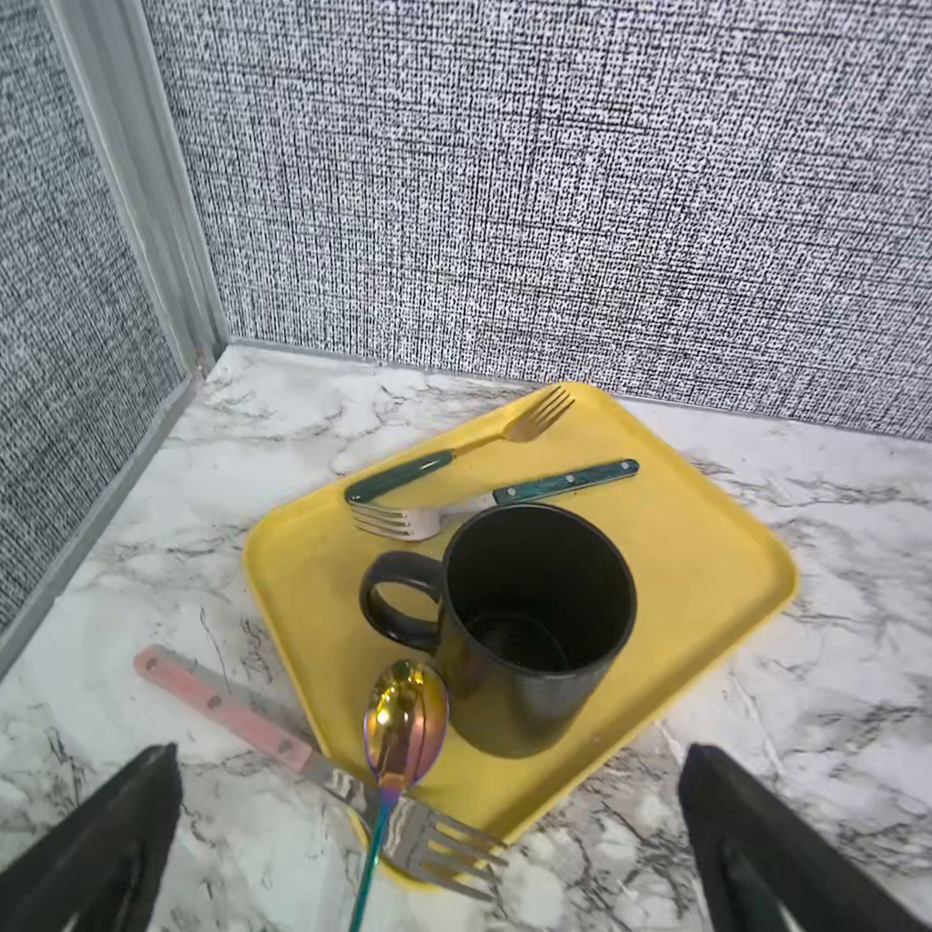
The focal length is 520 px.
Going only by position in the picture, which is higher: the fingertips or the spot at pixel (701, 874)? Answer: The fingertips are higher in the picture.
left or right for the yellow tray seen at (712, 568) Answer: Easy: right.
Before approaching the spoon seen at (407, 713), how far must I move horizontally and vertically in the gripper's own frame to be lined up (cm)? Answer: Shift 0.6 cm left and 11.1 cm down.
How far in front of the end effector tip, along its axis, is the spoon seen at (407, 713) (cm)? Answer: About 10.5 cm, forward only.
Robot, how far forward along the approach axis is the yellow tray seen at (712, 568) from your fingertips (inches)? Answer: That'd be 8.1 in.
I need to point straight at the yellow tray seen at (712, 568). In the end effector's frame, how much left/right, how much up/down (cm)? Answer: Shift 18.4 cm right and 11.0 cm down.
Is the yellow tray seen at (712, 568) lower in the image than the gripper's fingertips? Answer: No.
